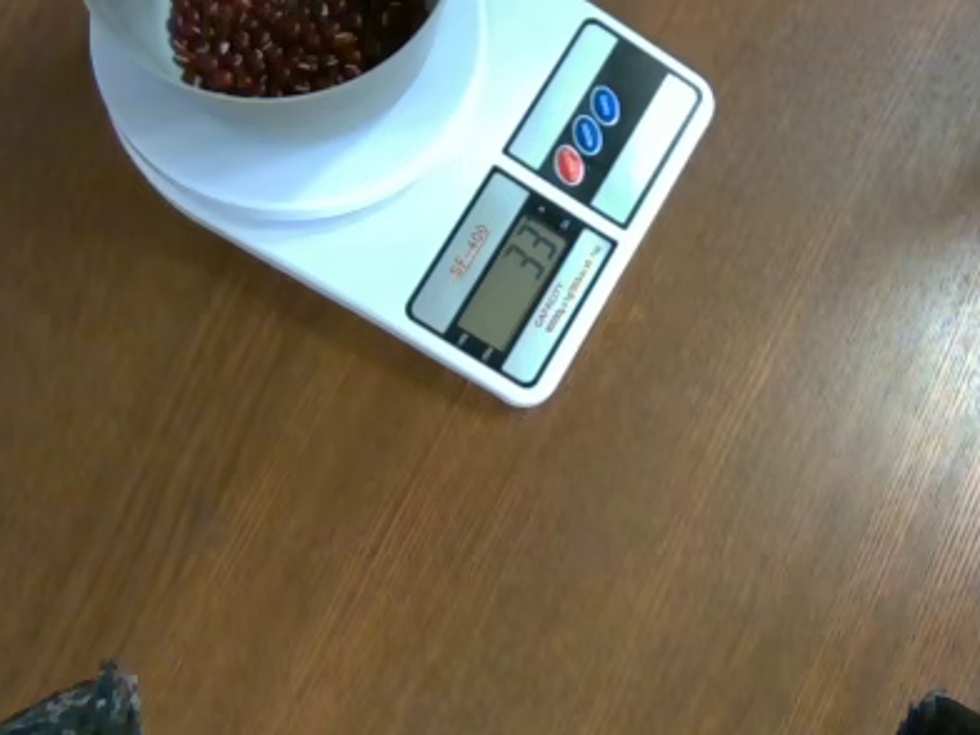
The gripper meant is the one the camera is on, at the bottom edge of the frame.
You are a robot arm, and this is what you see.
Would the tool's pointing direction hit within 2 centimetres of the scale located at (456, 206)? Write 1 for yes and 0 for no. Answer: 0
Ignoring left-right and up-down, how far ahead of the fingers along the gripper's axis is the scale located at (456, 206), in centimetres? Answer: around 24.2 centimetres
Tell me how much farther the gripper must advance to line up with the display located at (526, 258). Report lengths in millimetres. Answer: around 236 millimetres
